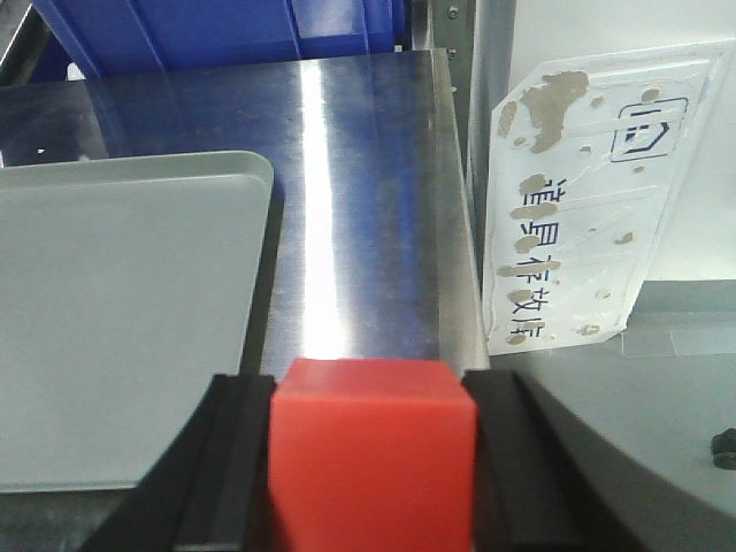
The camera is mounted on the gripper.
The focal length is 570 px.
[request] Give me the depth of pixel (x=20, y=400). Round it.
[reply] 32 cm, roughly.
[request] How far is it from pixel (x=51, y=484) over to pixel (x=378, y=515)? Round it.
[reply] ~26 cm
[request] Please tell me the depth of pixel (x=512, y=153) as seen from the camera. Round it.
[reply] I'd estimate 82 cm.
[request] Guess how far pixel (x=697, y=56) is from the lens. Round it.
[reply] Close to 74 cm.
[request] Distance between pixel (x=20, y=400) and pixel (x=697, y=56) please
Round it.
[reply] Around 82 cm, point to point.
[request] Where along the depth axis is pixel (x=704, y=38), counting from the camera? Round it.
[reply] Around 72 cm.
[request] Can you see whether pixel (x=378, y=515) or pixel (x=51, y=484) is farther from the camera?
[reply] Pixel (x=51, y=484) is further away.
